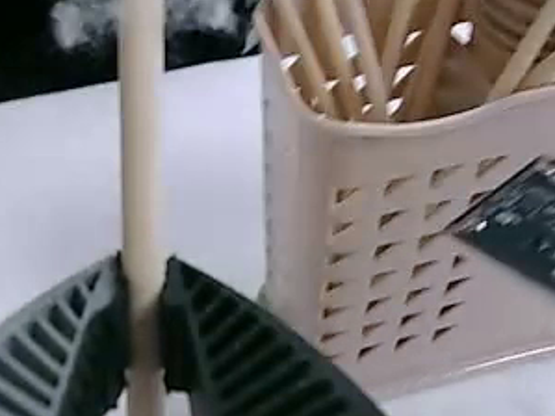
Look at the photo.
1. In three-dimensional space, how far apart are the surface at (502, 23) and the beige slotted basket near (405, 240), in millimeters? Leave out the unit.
74
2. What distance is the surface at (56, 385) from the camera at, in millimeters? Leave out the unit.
102
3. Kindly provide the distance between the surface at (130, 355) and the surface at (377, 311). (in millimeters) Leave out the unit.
189
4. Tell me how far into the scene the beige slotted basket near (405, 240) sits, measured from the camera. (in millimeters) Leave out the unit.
282
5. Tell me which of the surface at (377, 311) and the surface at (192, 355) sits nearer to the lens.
surface at (192, 355)
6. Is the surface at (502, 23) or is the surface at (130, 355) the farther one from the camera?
surface at (502, 23)
